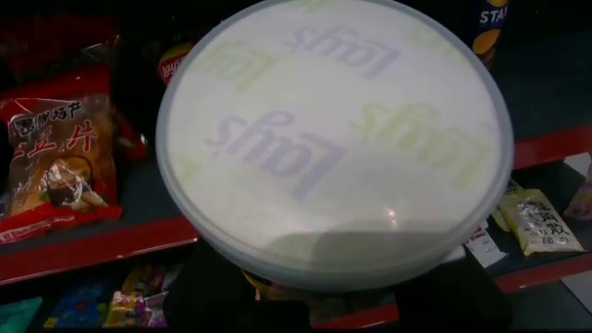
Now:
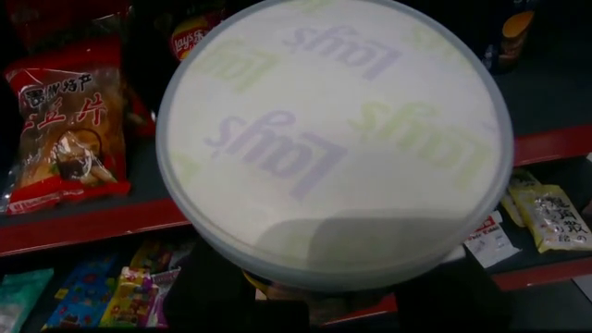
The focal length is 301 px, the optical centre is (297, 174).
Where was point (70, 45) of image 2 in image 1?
[59, 74]
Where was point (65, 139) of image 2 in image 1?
[55, 166]
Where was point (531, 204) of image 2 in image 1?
[514, 209]
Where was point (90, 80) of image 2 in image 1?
[79, 108]
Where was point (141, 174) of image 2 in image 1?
[132, 197]
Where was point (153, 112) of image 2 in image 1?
[142, 135]
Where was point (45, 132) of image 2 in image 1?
[35, 160]
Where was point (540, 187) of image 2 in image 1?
[522, 191]
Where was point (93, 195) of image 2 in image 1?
[84, 221]
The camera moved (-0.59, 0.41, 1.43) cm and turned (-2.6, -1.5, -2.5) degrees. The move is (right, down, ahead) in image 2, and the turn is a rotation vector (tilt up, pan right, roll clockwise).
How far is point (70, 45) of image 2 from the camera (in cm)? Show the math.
Match in image 1: (59, 74)
Lens distortion: small
With the camera's turn undone = (59, 74) rotated by (2.6, 1.5, 2.5) degrees = (73, 51)
Shift in y = 51 − 45 = 6 px, too small to triangulate
Depth by eye ≈ 48.1 cm
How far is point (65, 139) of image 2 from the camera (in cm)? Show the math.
Match in image 1: (55, 166)
Lens distortion: small
With the camera's turn undone = (55, 166) rotated by (2.6, 1.5, 2.5) degrees = (68, 142)
Shift in x = 68 − 65 = 3 px, too small to triangulate
Depth by eye ≈ 41.7 cm
